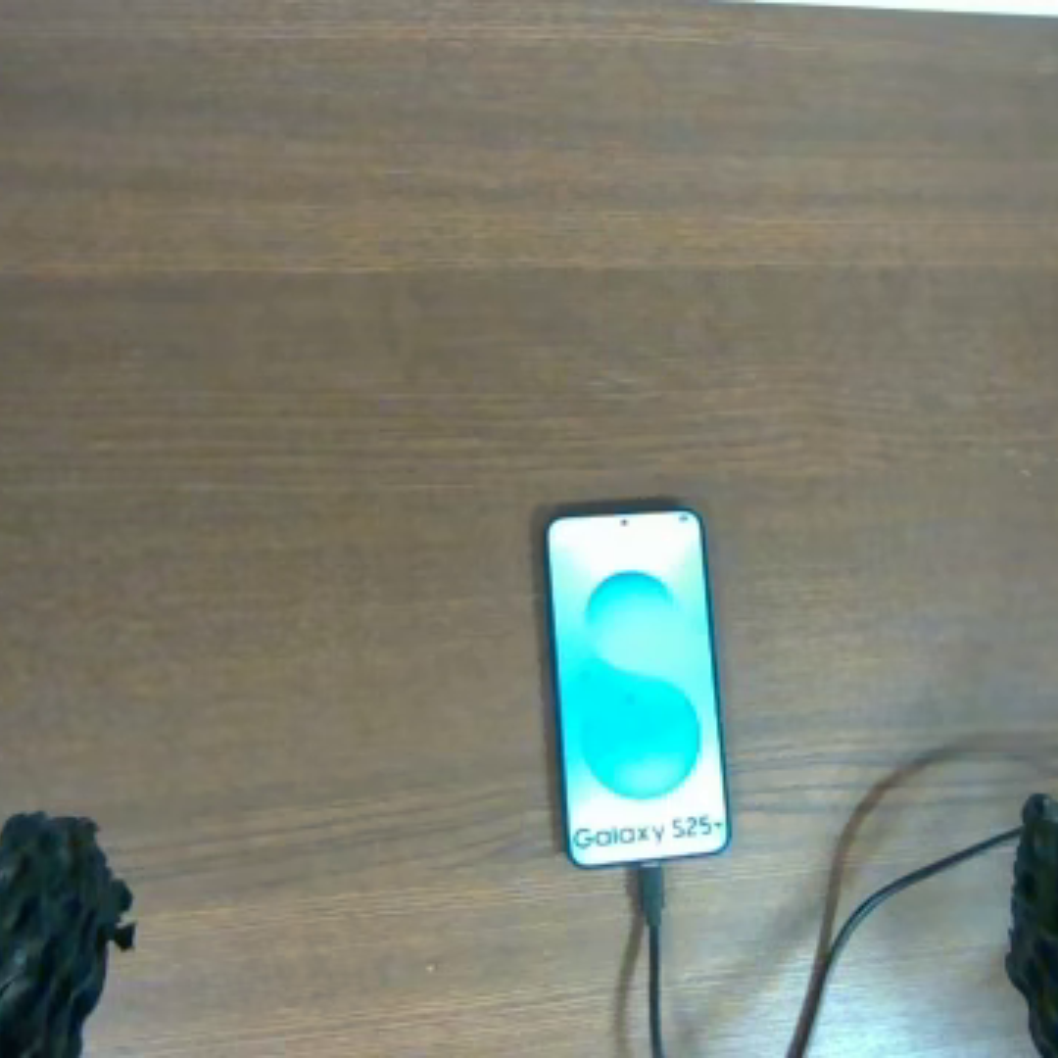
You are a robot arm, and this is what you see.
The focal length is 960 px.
The real-world length of the phone comes to approximately 156 millimeters.
The phone measures 76 millimeters across.
The range from the camera to the phone is 442 millimeters.
